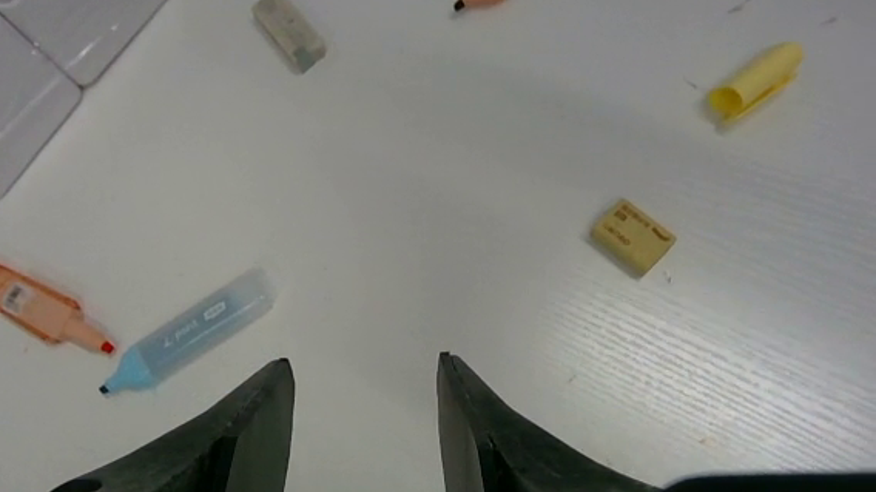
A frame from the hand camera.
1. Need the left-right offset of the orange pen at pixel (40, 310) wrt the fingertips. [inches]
7.2 inches to the left
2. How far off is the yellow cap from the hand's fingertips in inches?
10.3 inches
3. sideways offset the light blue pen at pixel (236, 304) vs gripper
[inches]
2.8 inches to the left
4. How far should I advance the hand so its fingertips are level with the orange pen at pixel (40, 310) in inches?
4.9 inches
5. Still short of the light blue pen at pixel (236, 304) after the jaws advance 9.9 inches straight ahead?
no
